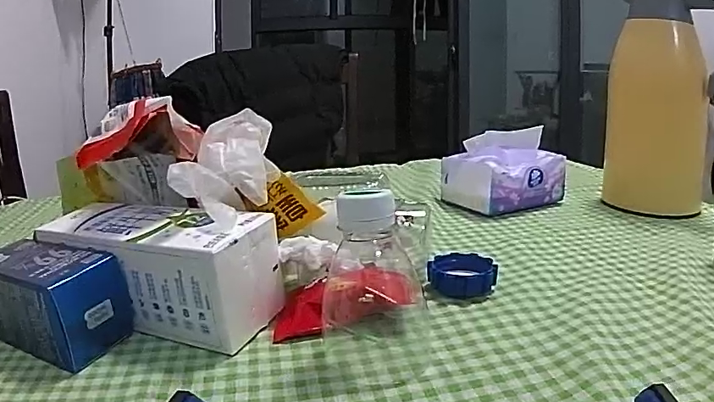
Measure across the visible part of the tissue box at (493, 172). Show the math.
Real size ≈ 15.7 cm
Edges: (441, 178), (566, 165)
Size in the image = √((566 - 441)² + (178 - 165)²) = 126 px
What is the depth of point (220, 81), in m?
1.19
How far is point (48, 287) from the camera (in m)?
0.25
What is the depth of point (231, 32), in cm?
331.4
